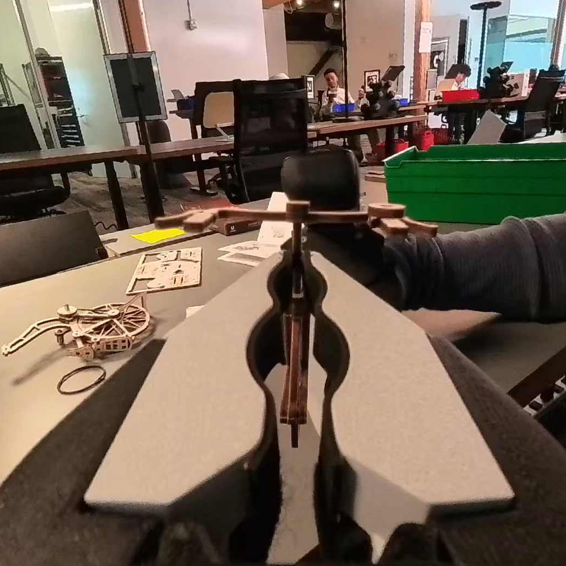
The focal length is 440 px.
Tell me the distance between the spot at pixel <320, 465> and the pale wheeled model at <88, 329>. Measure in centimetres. approximately 27.2 centimeters
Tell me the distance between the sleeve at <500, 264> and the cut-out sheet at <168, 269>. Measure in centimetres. approximately 42.8 centimeters
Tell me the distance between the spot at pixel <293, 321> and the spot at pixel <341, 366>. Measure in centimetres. approximately 4.0 centimeters
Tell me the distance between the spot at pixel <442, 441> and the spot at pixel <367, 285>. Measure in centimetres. approximately 23.7 centimeters
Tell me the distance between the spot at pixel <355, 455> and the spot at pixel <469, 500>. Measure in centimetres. approximately 1.8 centimeters
